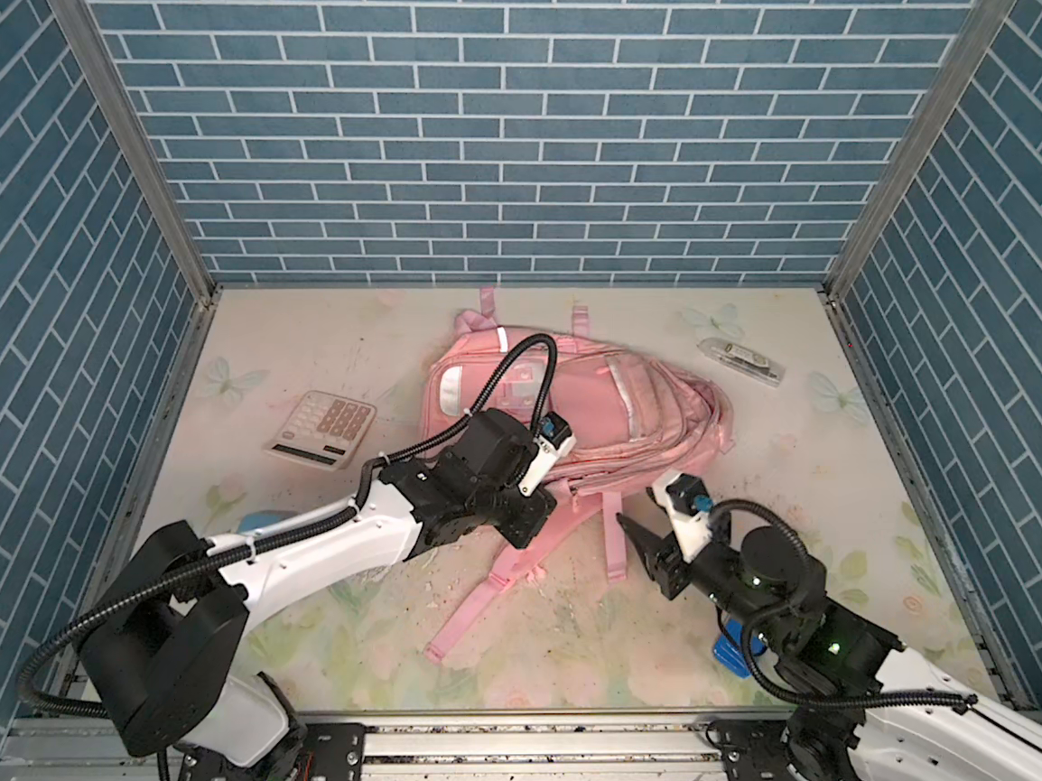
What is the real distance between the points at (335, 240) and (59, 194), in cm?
43.1
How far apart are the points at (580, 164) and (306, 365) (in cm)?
55.9
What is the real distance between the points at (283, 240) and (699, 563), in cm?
88.6
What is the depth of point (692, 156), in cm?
106.3
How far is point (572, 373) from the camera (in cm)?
102.1
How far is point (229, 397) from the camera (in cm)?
107.8
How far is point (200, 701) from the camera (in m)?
0.458
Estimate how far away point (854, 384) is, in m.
1.113
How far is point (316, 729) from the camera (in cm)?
76.8
